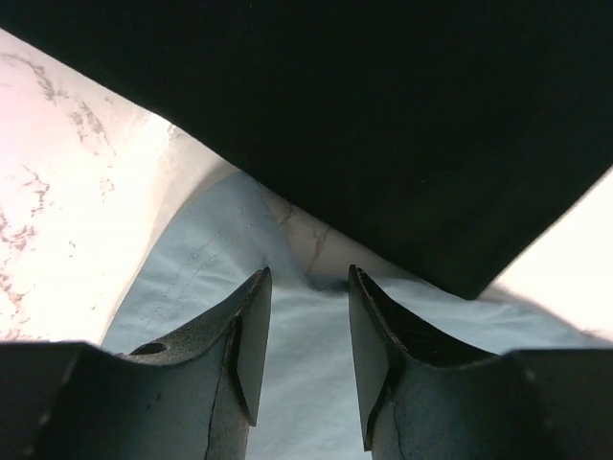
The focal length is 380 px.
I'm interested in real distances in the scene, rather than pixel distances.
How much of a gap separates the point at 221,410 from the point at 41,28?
0.135 metres

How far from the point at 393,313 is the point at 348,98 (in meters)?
0.083

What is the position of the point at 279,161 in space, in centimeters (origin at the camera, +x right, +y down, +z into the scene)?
(-1.3, -2.8, 15.1)

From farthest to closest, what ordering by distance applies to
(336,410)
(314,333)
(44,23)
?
(336,410) > (314,333) > (44,23)

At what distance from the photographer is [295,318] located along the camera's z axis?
0.664 feet

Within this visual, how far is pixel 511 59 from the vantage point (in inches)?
5.34

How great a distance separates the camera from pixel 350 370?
24.1 centimetres

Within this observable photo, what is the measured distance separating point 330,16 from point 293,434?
25.3cm

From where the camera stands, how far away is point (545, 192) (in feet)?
0.537

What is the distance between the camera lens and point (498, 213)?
16.8 centimetres

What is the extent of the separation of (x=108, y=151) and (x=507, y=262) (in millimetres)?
187

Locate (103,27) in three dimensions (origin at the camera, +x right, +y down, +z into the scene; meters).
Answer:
(-0.069, -0.068, 0.124)

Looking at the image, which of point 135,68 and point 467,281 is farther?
point 467,281

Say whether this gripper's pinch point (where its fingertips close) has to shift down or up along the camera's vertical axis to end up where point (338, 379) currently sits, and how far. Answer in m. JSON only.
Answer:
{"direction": "down", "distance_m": 0.078}

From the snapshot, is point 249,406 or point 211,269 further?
point 211,269

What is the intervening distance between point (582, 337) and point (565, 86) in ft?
0.610

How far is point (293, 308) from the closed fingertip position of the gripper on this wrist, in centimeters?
5.4

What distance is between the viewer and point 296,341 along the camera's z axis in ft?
0.700

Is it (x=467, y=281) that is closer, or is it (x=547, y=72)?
(x=547, y=72)

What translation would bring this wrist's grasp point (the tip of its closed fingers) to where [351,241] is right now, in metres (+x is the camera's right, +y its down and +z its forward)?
(0.022, -0.013, 0.042)

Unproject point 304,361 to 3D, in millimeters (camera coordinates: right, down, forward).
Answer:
(-5, 78, 225)

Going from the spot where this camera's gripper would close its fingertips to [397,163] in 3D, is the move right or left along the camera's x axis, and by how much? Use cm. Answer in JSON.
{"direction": "right", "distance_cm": 3.7}

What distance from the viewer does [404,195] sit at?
0.161 metres

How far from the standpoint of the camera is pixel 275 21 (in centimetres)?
12.6

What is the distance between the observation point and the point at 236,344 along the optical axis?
0.082 meters

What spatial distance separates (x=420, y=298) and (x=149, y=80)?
178mm

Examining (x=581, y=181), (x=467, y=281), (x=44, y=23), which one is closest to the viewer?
(x=44, y=23)
